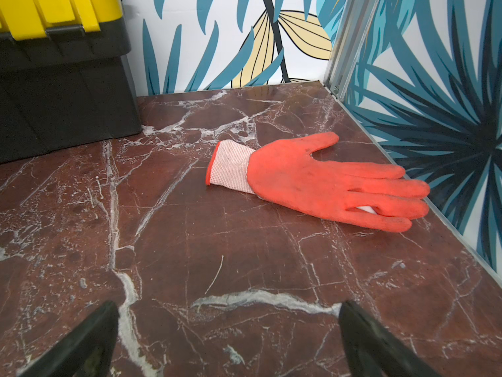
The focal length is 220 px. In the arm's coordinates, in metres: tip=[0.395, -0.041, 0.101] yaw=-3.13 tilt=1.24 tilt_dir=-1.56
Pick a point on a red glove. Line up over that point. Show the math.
Red glove: at (326, 188)
Spot straight below the gripper: (228, 355)
Error right in the picture ≈ 0.104 m
Error up in the picture ≈ 0.134 m
Picture right, in the arm's axes = (cos(yaw), sin(yaw)) = (cos(-3.13), sin(-3.13)) = (-1.000, -0.012)
Picture up, in the arm's axes = (-sin(yaw), cos(yaw)) = (0.012, -1.000)
Move = error right * picture right + error up * picture up = 0.104 * (-1.000, -0.012) + 0.134 * (0.012, -1.000) = (-0.102, -0.135) m
Target = tip + move = (0.395, -0.041) + (-0.102, -0.135) = (0.293, -0.176) m
Length of the move = sqrt((-0.102)^2 + (-0.135)^2) = 0.169 m
Lined up to begin with (within 0.02 m)? 0.169 >= 0.02, so no
